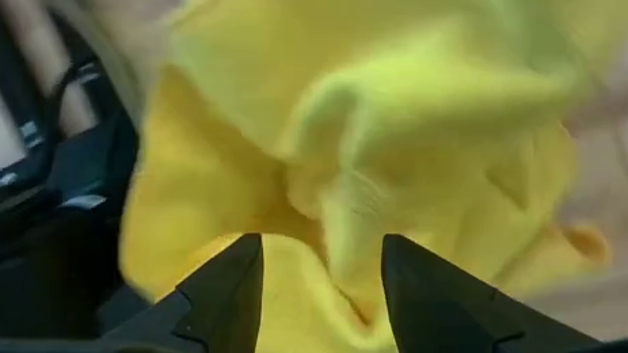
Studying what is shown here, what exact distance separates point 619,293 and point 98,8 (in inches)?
13.82

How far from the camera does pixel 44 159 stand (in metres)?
0.268

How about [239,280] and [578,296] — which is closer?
[239,280]

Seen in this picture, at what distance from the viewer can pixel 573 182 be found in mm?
251

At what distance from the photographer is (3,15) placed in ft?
0.853

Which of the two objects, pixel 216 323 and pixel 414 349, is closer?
pixel 216 323

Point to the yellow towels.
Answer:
[395, 109]

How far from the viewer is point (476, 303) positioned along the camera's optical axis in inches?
2.82

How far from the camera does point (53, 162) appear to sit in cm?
26.3

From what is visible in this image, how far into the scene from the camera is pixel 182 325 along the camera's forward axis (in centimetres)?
6.1

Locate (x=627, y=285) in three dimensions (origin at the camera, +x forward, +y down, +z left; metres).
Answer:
(0.262, 0.063, -0.181)

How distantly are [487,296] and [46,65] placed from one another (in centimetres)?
28.8

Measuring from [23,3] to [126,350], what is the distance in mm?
302

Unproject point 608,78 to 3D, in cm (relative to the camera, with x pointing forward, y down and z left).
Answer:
(23.6, -5.1, -15.3)

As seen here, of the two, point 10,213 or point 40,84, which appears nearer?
point 10,213

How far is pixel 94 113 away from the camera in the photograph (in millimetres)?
267

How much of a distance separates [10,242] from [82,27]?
164 millimetres

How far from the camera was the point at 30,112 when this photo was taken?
0.269 metres
